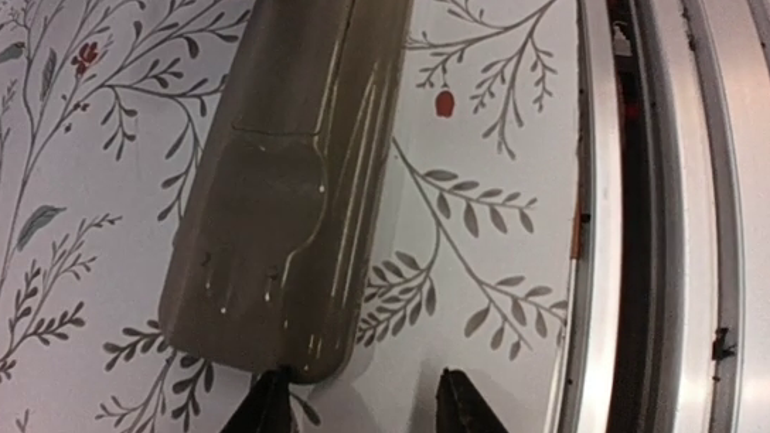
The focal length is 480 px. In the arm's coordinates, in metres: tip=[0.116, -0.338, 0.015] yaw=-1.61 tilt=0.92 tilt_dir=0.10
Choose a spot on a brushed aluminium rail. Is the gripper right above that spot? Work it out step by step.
Brushed aluminium rail: pixel (678, 167)
Going straight down, the gripper lands at: (373, 388)
Error right in the image ≈ 0.084 m
Error up in the image ≈ 0.049 m
Image right, in the arm's axes = (cos(yaw), sin(yaw)) = (cos(-1.61), sin(-1.61)) = (-0.039, -0.999)
Image up, in the arm's axes = (-sin(yaw), cos(yaw)) = (0.999, -0.039)
Move = error right * image right + error up * image up = 0.084 * (-0.039, -0.999) + 0.049 * (0.999, -0.039) = (0.046, -0.086) m
Target = tip + move = (0.116, -0.338) + (0.046, -0.086) = (0.162, -0.424) m
Length of the move = sqrt(0.046^2 + (-0.086)^2) = 0.098 m
Lined up (within 0.02 m)? 0.098 >= 0.02, so no
